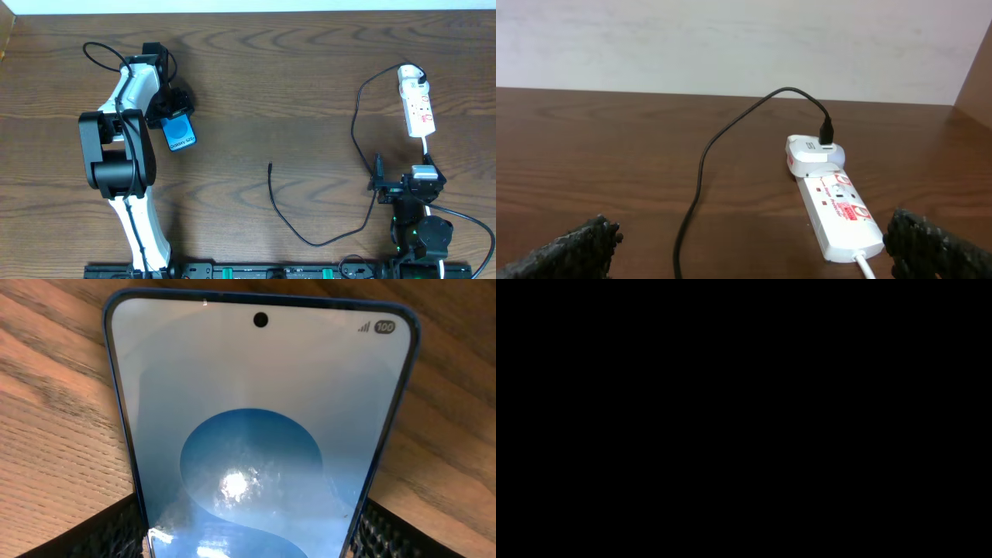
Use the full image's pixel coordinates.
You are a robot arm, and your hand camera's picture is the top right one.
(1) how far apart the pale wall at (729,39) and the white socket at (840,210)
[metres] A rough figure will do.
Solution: around 0.40 metres
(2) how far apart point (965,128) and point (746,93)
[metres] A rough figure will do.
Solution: around 0.45 metres
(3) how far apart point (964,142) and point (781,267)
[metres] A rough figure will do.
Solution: around 0.45 metres
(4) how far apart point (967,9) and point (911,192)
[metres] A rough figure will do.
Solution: around 0.43 metres
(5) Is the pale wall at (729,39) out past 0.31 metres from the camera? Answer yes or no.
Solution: yes
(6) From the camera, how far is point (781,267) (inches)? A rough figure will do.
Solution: around 10 inches
